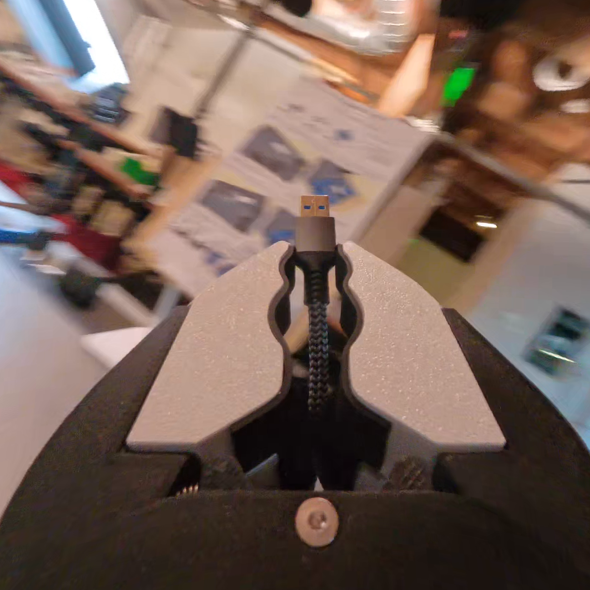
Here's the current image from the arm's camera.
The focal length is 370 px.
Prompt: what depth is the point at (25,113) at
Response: 342.7 centimeters or so.

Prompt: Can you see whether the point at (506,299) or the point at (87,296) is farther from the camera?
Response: I think the point at (506,299).

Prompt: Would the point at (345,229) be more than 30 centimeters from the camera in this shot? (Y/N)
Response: Y.

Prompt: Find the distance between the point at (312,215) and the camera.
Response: It's roughly 13.6 centimeters from the lens.

